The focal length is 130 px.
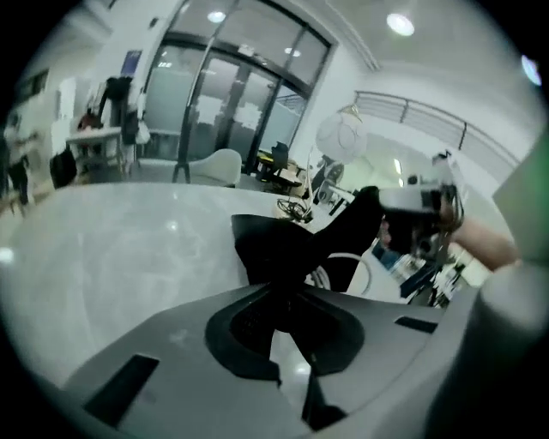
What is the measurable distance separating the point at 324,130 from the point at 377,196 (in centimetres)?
23.0

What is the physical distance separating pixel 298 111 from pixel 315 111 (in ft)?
1.455

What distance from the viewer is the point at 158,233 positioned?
0.203 meters

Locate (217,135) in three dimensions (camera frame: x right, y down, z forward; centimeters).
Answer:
(-127.4, -176.9, 233.7)

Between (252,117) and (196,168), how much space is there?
2370 millimetres

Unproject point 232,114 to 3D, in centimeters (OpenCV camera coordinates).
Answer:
(-94.6, -218.1, 218.9)

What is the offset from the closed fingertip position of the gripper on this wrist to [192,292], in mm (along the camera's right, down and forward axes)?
(-133, 56, 46)

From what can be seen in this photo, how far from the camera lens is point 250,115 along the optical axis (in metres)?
2.370

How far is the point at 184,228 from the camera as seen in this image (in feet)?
0.803

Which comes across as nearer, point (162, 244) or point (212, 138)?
point (162, 244)

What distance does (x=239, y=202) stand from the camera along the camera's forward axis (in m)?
0.424

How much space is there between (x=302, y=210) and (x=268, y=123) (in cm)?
317.1

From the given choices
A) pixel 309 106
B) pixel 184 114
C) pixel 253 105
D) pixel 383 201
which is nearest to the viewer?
pixel 383 201

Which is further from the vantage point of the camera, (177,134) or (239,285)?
(177,134)

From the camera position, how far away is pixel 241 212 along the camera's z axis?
382mm

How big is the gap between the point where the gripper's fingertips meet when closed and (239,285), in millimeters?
128

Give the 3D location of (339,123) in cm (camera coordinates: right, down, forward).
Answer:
(14.0, -21.8, 23.8)

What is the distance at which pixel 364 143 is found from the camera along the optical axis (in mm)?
248

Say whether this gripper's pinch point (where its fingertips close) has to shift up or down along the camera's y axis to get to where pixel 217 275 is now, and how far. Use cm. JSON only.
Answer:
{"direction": "down", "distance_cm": 4.2}

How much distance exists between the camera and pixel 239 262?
237mm

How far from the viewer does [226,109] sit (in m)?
2.070

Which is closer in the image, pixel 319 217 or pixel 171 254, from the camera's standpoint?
pixel 171 254

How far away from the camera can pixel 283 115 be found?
8.806 ft

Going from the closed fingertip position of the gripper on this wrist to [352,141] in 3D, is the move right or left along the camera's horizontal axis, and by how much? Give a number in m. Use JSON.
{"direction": "right", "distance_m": 0.161}

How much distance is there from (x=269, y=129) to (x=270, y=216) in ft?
10.521

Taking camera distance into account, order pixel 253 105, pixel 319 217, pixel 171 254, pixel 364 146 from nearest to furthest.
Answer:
pixel 171 254
pixel 364 146
pixel 319 217
pixel 253 105

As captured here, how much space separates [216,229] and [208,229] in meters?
0.018
